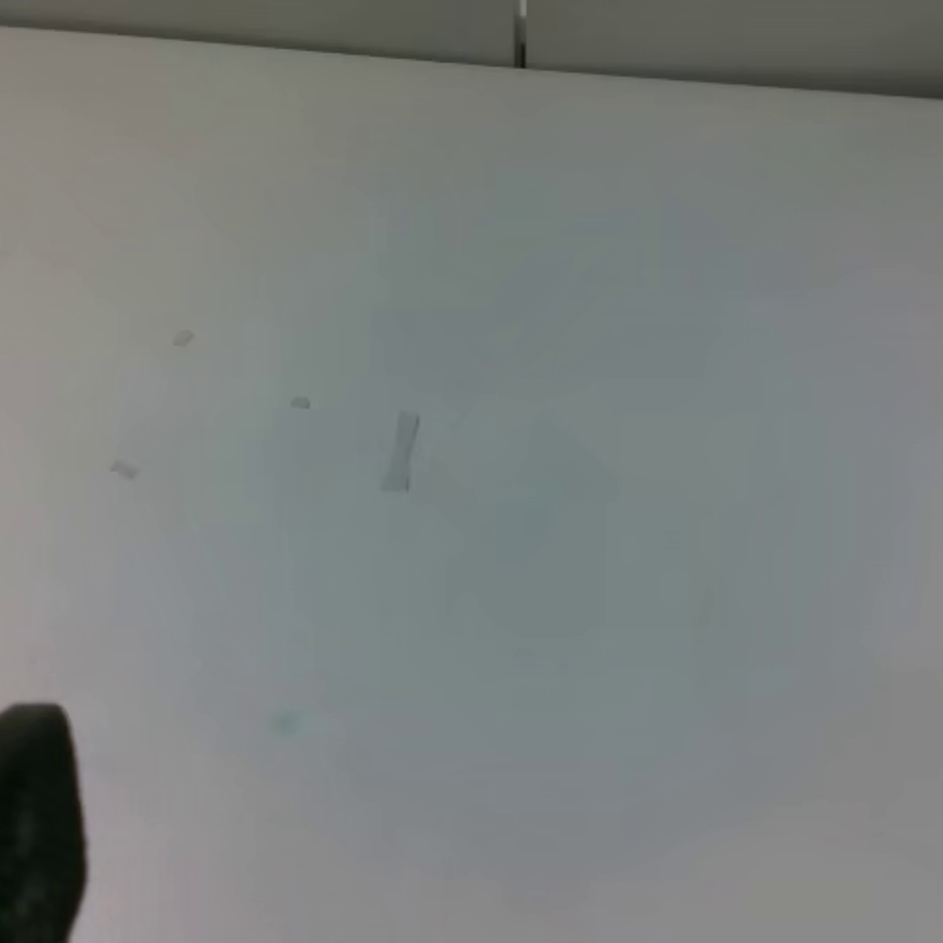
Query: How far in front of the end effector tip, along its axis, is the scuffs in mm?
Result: 357 mm
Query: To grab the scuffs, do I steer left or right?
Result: Left
